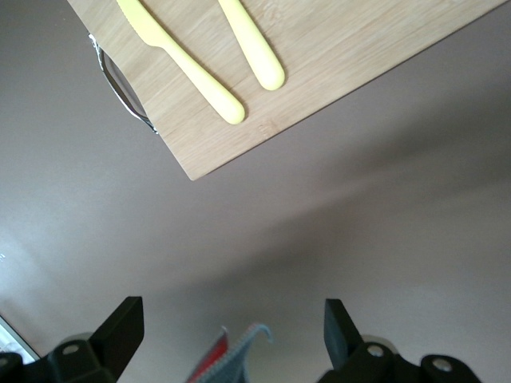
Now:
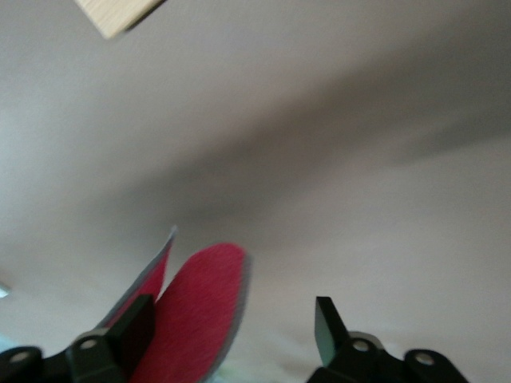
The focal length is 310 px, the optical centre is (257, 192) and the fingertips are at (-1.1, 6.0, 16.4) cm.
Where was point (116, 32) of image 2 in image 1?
[199, 177]
